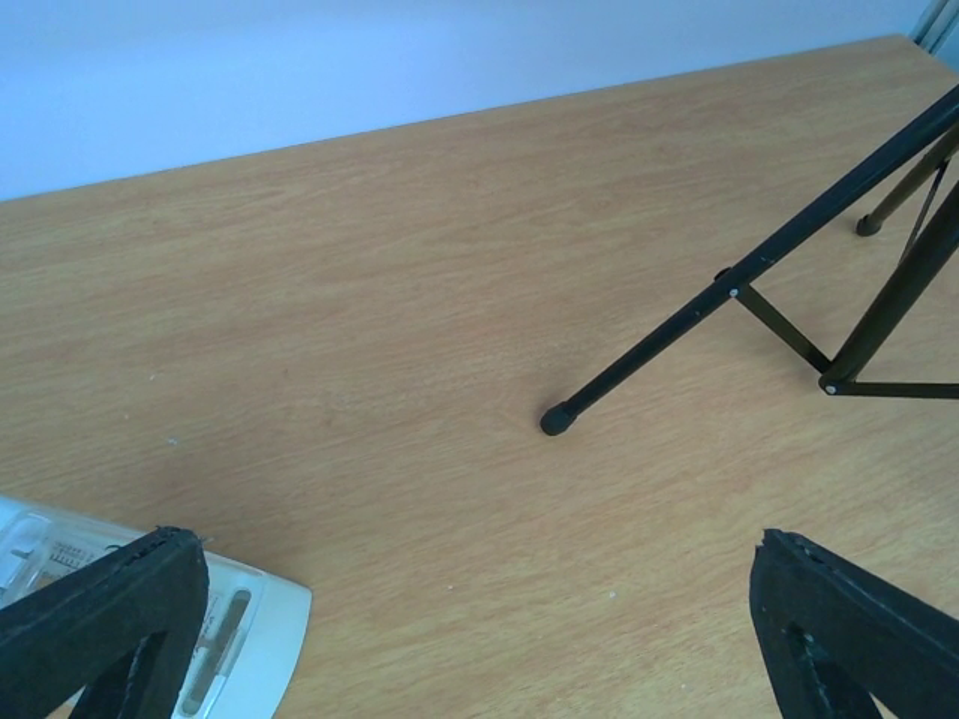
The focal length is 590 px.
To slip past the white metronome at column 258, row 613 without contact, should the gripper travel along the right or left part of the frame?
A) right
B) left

A)

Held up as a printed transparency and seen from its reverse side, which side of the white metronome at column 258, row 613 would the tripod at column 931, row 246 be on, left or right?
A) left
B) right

A)

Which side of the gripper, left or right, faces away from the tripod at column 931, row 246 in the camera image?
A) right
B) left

B)

